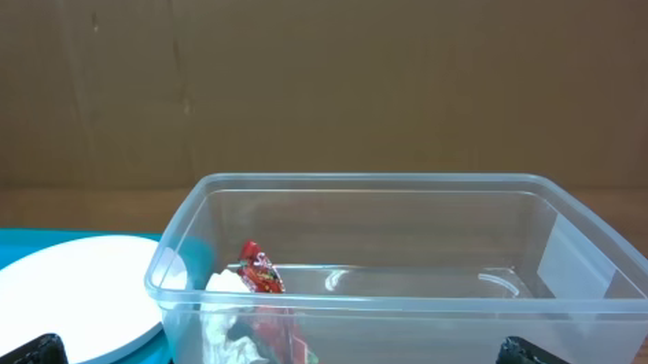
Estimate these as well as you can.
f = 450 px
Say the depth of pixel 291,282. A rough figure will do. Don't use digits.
Forty-two centimetres
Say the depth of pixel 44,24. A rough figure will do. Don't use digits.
Fifty-three centimetres
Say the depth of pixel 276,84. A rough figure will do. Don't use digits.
Fifty-seven centimetres
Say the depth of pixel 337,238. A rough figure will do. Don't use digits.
Forty-three centimetres
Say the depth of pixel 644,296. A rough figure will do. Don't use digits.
Twenty-seven centimetres
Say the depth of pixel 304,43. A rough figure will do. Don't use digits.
Fifty-five centimetres
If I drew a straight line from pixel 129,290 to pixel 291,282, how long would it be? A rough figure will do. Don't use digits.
Fifteen centimetres
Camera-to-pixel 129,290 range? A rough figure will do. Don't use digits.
Thirty-nine centimetres
